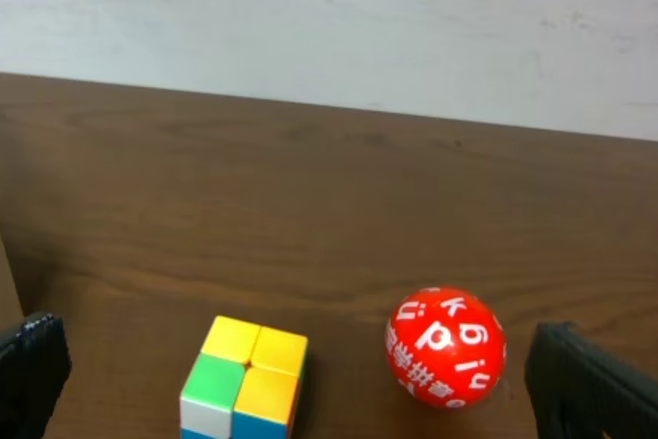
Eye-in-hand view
How far should you strafe to line up with the red lettered ball? I need it in cm. Round it. Digits only. Use signs: + is right. Answer: 8
does the tool need to go right to center on the colour cube
(yes/no) Answer: no
How far does the hand have to reach forward to get level with the red lettered ball? I need it in cm. Round it. Digits only. Answer: 11
After a 16 cm push forward along its pointing axis, is the end effector still shy of the colour cube? (yes/no) Answer: no
